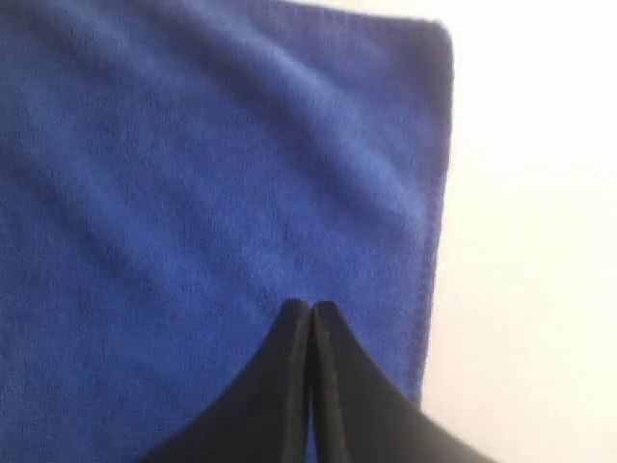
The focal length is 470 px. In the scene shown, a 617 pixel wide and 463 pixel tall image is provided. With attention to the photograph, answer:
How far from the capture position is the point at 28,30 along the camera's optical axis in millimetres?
174

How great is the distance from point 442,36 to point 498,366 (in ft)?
0.446

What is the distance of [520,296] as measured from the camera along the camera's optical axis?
197 mm

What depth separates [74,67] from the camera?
0.176 meters

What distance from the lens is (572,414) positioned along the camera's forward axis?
197mm

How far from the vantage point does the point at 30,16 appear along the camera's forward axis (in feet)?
0.573

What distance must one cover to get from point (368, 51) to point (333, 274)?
89 millimetres

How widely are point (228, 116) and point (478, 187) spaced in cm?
10.5

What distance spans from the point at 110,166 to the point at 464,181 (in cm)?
13.8

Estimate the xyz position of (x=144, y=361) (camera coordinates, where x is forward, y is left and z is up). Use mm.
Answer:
(174, 59, -54)

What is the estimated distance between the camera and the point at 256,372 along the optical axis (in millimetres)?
83

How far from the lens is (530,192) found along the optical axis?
0.651 ft

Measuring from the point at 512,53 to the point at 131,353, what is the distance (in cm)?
19.1

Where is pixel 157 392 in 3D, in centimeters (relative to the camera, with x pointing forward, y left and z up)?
(17.3, 5.4, -6.5)

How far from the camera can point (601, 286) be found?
20.1 centimetres

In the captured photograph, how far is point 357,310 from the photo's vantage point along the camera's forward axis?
0.185 m

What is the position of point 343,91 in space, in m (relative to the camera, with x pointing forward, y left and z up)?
(0.187, -0.014, 0.047)
